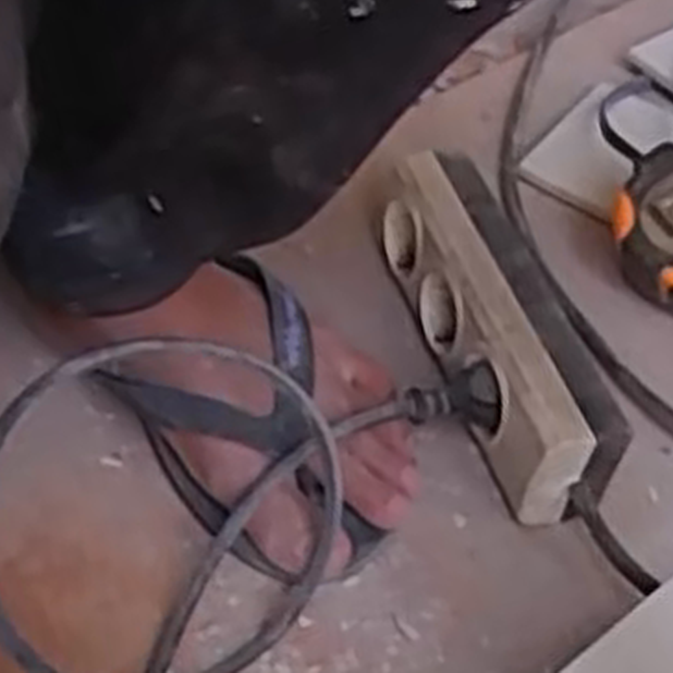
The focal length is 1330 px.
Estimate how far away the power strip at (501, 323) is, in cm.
61.6
